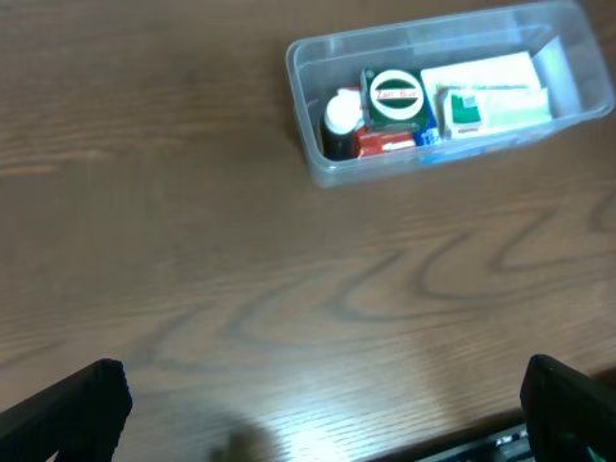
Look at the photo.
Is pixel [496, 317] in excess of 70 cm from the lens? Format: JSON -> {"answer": false}
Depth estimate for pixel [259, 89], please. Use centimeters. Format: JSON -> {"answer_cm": 49.0}
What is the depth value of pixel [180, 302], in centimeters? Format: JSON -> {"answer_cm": 43.8}
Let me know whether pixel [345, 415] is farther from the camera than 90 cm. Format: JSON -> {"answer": false}
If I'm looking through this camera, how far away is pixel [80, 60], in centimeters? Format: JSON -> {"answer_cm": 47.9}
